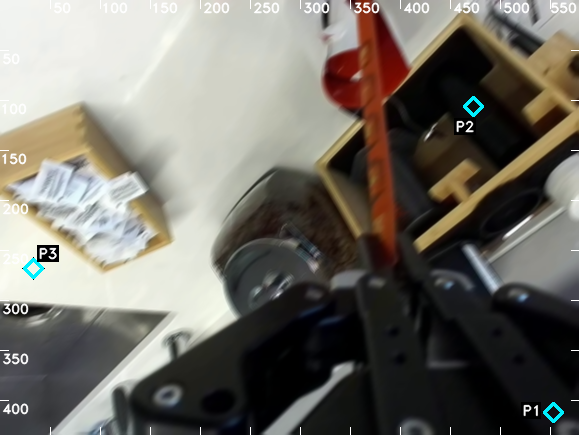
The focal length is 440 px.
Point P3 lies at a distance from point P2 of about 569 millimeters.
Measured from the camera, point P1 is 71 millimeters away.
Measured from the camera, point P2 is 496 millimeters away.
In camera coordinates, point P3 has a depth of 569 millimeters.
